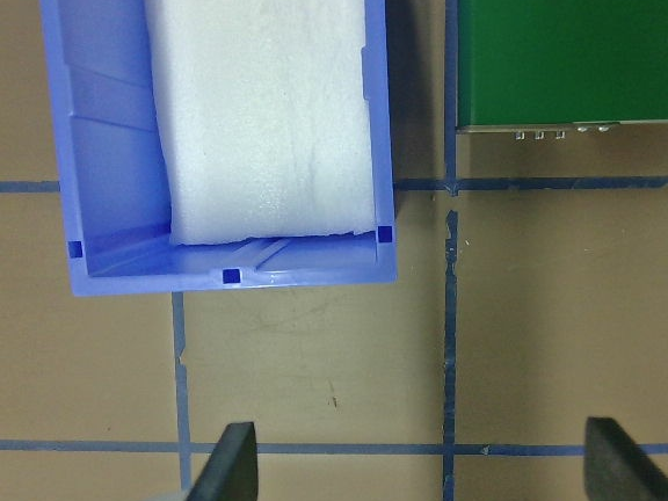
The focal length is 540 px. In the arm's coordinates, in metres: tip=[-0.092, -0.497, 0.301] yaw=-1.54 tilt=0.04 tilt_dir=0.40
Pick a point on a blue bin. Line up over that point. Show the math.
Blue bin: at (109, 155)
Going straight down, the gripper lands at: (396, 278)
Error right in the picture: about -0.191 m
Error up in the picture: about 0.101 m
Picture right, in the arm's axes = (cos(yaw), sin(yaw)) = (cos(-1.54), sin(-1.54)) = (0.031, -1.000)
Picture up, in the arm's axes = (-sin(yaw), cos(yaw)) = (1.000, 0.031)
Move = error right * picture right + error up * picture up = -0.191 * (0.031, -1.000) + 0.101 * (1.000, 0.031) = (0.095, 0.194) m
Goal = tip + move = (-0.092, -0.497) + (0.095, 0.194) = (0.003, -0.303) m
Length of the move = sqrt(0.095^2 + 0.194^2) = 0.216 m
Lined up to begin with (within 0.02 m)? 0.216 >= 0.02, so no
